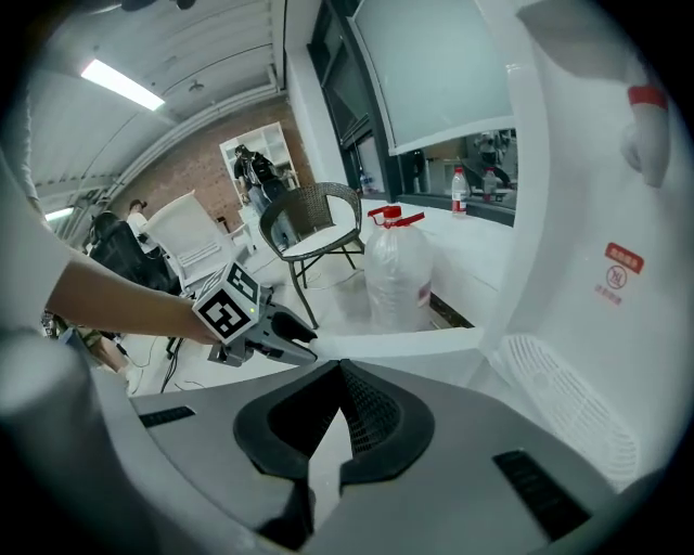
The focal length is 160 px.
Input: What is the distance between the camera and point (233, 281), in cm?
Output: That's 18 centimetres.
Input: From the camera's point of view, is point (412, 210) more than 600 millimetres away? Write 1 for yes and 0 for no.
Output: 1
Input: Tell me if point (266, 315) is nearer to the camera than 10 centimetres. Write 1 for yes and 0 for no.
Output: 0
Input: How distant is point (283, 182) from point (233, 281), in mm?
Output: Looks like 2121 millimetres.
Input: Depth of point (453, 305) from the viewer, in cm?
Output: Looks like 60 centimetres.
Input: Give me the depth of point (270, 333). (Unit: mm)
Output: Roughly 225 millimetres from the viewpoint.
